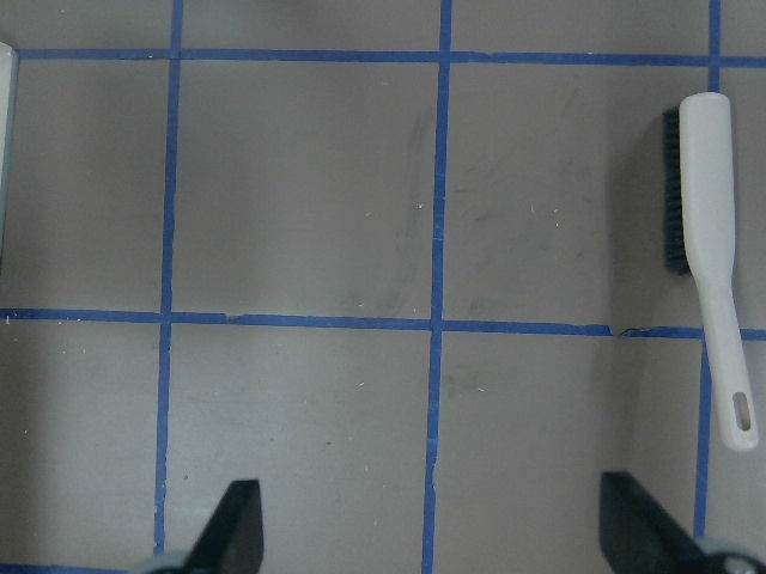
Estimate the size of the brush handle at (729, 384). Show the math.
Physical size: about 12.2 cm
Edge pixels: (714, 288), (741, 451)
Size in pixels = sqrt((741 - 714)^2 + (451 - 288)^2) = 165 px
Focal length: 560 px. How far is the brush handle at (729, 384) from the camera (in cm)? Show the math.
Depth = focal length * physical size / size in pixels = 560 * 12.2 / 165 = 41.4 cm
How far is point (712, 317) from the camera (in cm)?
42.6
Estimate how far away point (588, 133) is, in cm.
48.8
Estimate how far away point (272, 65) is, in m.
0.497
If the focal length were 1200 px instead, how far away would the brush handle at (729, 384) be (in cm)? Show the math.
Depth = focal length * physical size / size in pixels = 1200 * 12.2 / 165 = 88.7 cm
